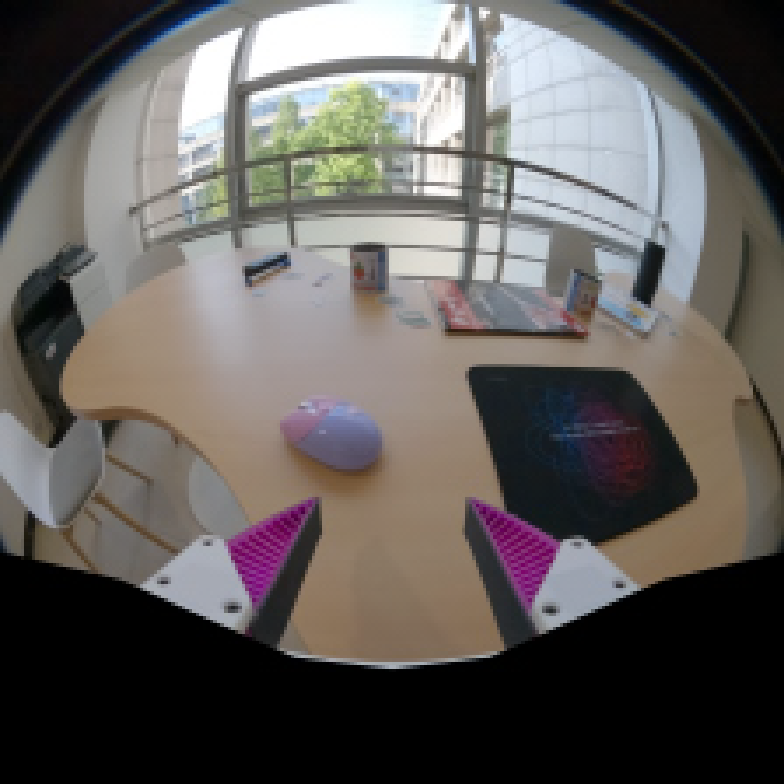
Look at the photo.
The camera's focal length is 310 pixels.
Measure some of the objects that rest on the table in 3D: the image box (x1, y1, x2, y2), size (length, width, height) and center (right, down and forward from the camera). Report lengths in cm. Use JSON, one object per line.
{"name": "purple computer mouse", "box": [280, 396, 382, 472], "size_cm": [8.7, 5.5, 3.6], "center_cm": [-5.5, 4.0, 27.3]}

